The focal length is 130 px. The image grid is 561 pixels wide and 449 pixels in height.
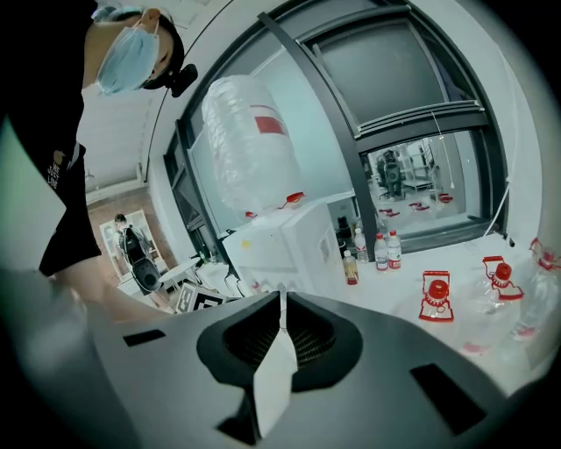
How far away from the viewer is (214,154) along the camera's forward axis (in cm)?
38.4

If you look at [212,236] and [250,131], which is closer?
[250,131]

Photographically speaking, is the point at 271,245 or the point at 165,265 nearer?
the point at 271,245

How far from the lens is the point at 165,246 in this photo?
106.26 inches

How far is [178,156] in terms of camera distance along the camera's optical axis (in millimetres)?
1999

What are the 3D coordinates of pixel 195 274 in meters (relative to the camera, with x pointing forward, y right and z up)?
(2.069, -1.544, -0.880)

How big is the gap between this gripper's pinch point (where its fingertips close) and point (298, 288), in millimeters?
258

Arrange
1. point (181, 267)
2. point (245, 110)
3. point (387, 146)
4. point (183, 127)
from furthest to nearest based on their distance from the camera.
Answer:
point (183, 127) > point (181, 267) > point (387, 146) > point (245, 110)

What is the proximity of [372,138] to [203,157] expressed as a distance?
1779 millimetres

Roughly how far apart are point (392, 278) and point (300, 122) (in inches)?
43.07

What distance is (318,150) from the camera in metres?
0.793

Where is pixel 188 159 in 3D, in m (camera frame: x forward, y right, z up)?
(1.569, -1.357, 0.966)

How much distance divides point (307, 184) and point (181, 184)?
90.85 inches

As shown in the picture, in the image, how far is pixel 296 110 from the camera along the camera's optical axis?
748 mm

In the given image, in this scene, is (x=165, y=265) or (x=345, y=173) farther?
(x=165, y=265)

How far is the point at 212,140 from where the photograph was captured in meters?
0.363

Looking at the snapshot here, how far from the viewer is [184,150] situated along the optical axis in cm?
152.9

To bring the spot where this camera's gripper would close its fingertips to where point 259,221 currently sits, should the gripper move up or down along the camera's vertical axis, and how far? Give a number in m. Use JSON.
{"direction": "up", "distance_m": 0.066}

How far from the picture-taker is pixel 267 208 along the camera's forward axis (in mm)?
401

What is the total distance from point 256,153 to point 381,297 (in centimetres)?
74.3

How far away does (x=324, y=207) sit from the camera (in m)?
0.480

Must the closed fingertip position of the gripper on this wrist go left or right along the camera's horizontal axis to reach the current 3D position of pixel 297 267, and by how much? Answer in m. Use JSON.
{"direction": "right", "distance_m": 0.046}

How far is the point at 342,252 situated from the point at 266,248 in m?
0.561

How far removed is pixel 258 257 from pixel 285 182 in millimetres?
231

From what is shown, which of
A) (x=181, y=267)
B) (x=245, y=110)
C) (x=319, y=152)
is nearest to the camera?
(x=245, y=110)

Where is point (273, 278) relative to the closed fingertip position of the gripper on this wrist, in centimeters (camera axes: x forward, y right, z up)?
(25.9, -1.4, -10.0)

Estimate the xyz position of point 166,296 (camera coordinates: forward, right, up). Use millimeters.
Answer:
(2314, -2739, -1701)
